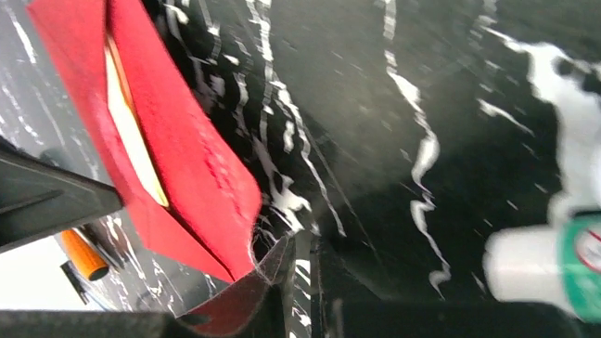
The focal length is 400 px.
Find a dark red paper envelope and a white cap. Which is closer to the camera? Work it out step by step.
Dark red paper envelope: at (198, 232), depth ≈ 22.1 cm
White cap: at (522, 269), depth ≈ 8.2 cm
Comparison: 8.2 < 22.1
Closer: white cap
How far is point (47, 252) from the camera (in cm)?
68.1
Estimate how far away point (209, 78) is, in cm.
14.8
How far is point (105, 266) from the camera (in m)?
0.41
